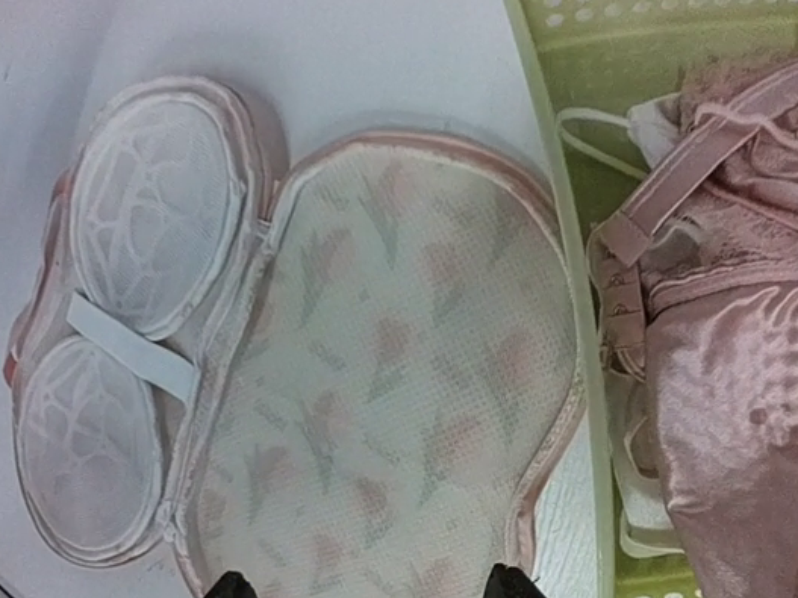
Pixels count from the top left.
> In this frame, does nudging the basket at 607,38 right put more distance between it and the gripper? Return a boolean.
true
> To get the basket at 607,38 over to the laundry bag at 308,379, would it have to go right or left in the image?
left
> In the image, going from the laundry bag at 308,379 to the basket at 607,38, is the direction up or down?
up
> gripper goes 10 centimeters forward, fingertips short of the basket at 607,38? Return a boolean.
true
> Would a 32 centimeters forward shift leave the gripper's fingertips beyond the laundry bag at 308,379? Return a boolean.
true
